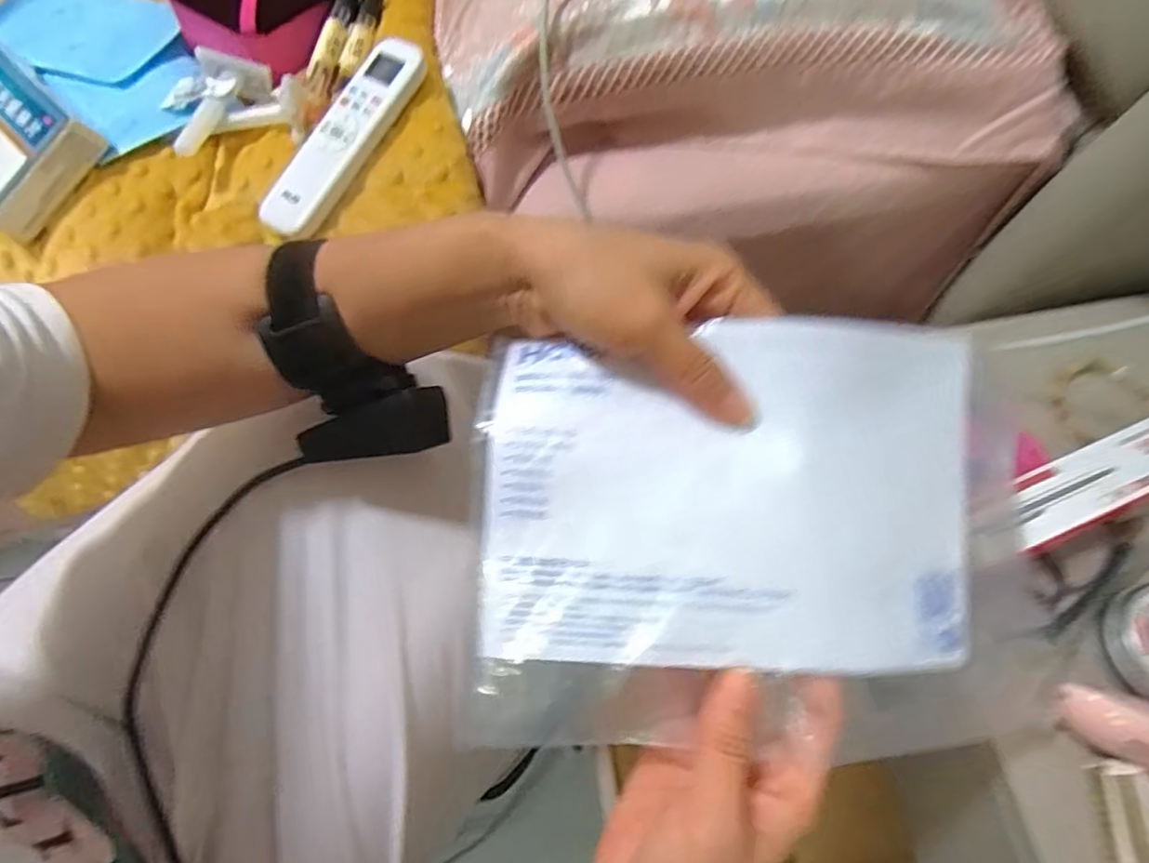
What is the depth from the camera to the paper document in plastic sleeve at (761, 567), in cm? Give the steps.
Opposite edges: (478, 649), (1056, 649)
Physical size across the view ≈ 24.2 cm
Size in the image = 1056 - 478 = 578 px
Focal length ≈ 600 px
Depth = focal length × physical size / size in the image = 600 × 24.2 / 578 = 25.1 cm
